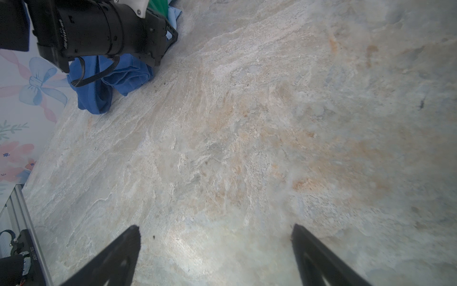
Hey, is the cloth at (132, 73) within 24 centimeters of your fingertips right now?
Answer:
no
